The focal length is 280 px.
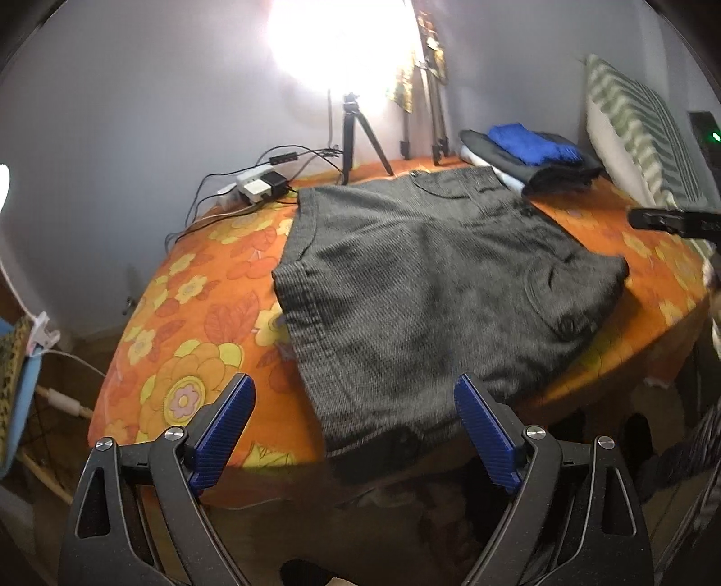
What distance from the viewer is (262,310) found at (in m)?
0.31

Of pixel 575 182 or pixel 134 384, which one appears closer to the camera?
pixel 134 384

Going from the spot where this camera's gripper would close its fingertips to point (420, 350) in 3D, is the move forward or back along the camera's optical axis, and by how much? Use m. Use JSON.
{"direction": "forward", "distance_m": 0.083}

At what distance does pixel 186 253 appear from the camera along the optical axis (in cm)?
48.8

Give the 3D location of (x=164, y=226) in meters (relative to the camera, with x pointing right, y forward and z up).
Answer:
(-0.570, 0.656, 0.219)

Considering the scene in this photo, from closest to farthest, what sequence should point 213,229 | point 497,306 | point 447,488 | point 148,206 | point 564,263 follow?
point 497,306, point 564,263, point 447,488, point 213,229, point 148,206

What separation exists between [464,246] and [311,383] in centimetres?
22.6

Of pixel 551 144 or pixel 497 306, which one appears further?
pixel 551 144

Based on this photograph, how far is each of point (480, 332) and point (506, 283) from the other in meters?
0.08

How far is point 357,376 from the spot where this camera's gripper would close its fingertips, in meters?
0.07

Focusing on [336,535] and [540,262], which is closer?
[540,262]

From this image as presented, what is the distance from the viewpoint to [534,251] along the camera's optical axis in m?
0.29

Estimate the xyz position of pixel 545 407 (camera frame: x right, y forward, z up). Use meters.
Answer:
(0.153, 0.174, -0.087)

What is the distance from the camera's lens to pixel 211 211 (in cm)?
57.9

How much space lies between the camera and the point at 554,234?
0.973 ft

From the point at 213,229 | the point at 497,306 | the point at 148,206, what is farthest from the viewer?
the point at 148,206

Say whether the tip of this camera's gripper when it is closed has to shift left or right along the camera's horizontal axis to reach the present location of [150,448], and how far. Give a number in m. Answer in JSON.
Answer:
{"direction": "left", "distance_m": 0.060}

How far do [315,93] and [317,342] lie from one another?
57.8cm

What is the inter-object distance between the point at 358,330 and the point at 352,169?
1.700 ft

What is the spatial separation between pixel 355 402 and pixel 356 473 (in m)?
0.05

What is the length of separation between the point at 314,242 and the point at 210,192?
0.45m

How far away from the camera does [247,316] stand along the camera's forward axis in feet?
1.02

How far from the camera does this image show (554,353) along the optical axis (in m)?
0.18

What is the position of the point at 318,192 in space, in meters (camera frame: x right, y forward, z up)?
(-0.069, 0.473, 0.195)

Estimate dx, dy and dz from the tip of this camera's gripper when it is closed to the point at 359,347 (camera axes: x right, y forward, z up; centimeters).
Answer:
(0.3, 8.8, -0.3)

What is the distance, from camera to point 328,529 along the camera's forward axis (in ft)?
1.29

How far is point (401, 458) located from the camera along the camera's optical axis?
0.476 ft
